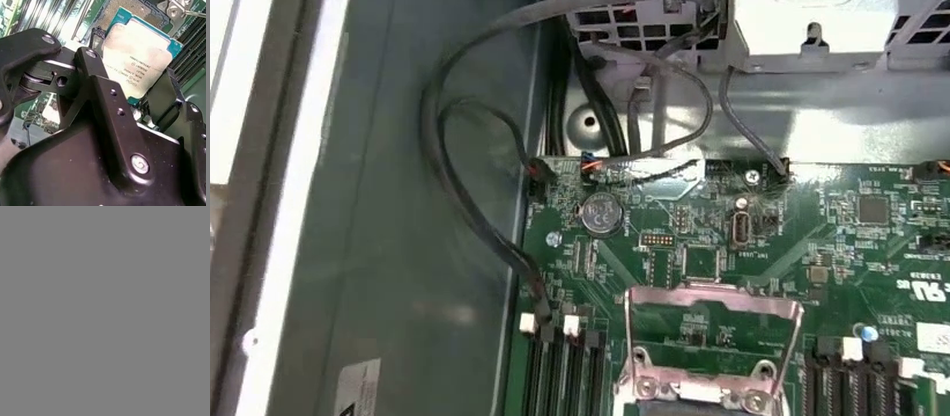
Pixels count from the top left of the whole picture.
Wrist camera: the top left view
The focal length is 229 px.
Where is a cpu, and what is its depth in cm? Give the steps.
Position in the image: (144, 45)
Endpoints: (103, 40), (159, 75)
Apparent size = sqrt((159 - 103)**2 + (75 - 40)**2) = 66 px
Actual size ~ 4.3 cm
Depth = focal length * actual size / apparent size = 229 * 4.3 / 66 = 14.9 cm
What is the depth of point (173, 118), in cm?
13.3
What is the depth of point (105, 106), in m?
0.087
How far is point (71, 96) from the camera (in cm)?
12.4
